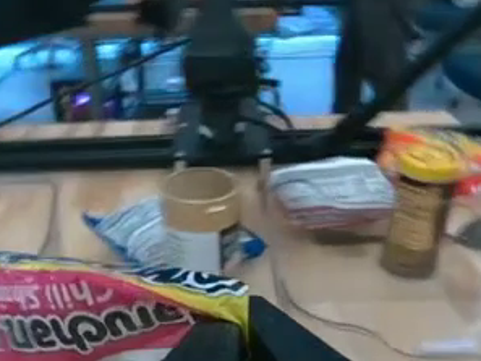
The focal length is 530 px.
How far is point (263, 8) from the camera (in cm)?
181.1
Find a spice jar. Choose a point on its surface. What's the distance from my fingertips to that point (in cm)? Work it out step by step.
Where the fingertips would meet: pixel (244, 321), depth ≈ 11.0 cm
Spice jar: pixel (431, 167), depth ≈ 40.4 cm
Ahead = object depth − fingertip depth = 40.4 − 11.0 = 29.4 cm
Right of the fingertips ≈ 17.2 cm
Down from the fingertips ≈ -6.7 cm
Total distance = √(ahead² + right² + down²) = √(29.4² + 17.2² + (-6.7)²) = 34.7 cm
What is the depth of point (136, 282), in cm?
10.5
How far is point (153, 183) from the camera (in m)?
0.647
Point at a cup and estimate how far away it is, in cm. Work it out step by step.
Location: (201, 191)
Edge pixels: (164, 220), (238, 220)
Size in pixels = 238 − 164 = 74 px
Physical size ≈ 5.3 cm
Depth = focal length × physical size ÷ size in pixels = 530 × 5.3 ÷ 74 = 38.0 cm
